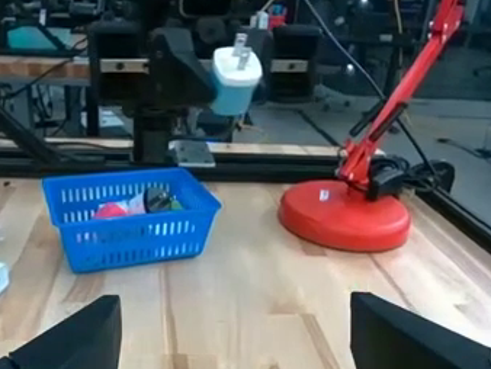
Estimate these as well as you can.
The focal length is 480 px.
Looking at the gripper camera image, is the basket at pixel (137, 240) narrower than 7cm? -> No
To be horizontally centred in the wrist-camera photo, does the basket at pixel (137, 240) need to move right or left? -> Right
